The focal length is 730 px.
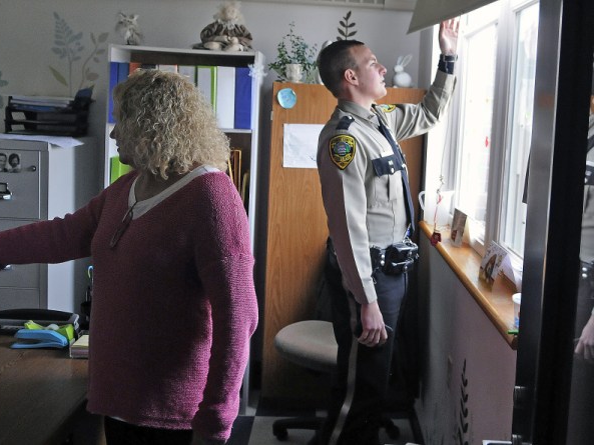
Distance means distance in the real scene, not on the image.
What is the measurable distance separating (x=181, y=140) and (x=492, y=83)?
154 cm

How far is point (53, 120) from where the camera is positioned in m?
3.67

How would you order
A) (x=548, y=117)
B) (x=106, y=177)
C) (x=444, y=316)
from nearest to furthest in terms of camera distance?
(x=548, y=117) → (x=444, y=316) → (x=106, y=177)

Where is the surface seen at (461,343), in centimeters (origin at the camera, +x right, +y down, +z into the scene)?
(56, 41, 244)

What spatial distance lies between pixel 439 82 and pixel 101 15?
207cm

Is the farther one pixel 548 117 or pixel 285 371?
pixel 285 371

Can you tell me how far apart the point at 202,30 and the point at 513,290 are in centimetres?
219

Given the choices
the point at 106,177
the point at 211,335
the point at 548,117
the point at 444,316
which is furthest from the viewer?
the point at 106,177

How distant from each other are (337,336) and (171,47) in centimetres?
202

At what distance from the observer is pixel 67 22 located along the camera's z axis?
154 inches

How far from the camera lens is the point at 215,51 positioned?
11.3ft

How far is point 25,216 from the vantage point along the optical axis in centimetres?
336

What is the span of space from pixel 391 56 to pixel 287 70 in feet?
2.13

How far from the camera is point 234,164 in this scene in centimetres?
354

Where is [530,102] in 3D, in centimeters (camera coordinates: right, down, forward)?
(71, -37, 220)

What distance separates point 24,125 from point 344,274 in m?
2.10

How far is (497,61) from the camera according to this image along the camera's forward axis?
247 centimetres

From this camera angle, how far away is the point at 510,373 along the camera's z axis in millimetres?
1762

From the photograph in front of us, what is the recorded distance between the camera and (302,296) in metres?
3.55

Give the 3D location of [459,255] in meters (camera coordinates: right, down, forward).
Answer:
(0.60, 0.12, 2.67)

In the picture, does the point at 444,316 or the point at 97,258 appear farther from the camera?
the point at 444,316

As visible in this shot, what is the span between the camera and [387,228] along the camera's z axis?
2.49 m

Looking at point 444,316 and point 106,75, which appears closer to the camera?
point 444,316
